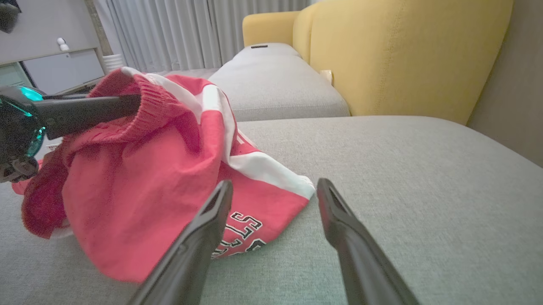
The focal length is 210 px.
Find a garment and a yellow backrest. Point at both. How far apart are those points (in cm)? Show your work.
Garment: at (127, 179), depth ≈ 15.3 cm
Yellow backrest: at (406, 50), depth ≈ 48.5 cm
Difference across the image ≈ 51.7 cm
Depth difference = 48.5 - 15.3 = 33.2 cm
Distance = sqrt(difference across the image^2 + depth difference^2) = sqrt(51.7^2 + 33.2^2) = 61.4 cm
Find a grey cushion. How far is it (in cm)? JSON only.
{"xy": [442, 191], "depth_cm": 22.7}
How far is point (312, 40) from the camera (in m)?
1.376
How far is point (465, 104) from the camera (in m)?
0.552
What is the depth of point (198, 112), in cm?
18.5
